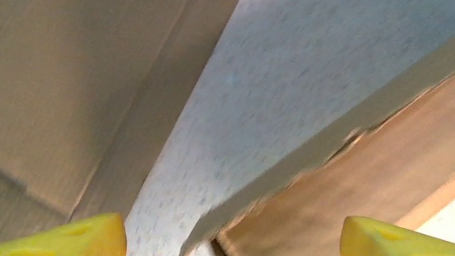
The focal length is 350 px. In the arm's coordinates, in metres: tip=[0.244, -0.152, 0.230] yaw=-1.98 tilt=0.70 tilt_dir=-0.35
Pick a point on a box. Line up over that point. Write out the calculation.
Box: at (398, 158)
Going straight down, the gripper lands at: (240, 216)
Offset right in the image ≈ 0.067 m
Offset up in the image ≈ 0.025 m
Image right, in the arm's axes = (cos(yaw), sin(yaw)) = (cos(-1.98), sin(-1.98)) = (-0.398, -0.917)
Image up, in the arm's axes = (-sin(yaw), cos(yaw)) = (0.917, -0.398)
Move = offset right · image right + offset up · image up = 0.067 · (-0.398, -0.917) + 0.025 · (0.917, -0.398) = (-0.004, -0.071) m
New position = tip + move = (0.244, -0.152) + (-0.004, -0.071) = (0.240, -0.223) m
Length of the move = √((-0.004)² + (-0.071)²) = 0.071 m
Lined up before moving (within 0.02 m)? 0.071 ≥ 0.02, so no
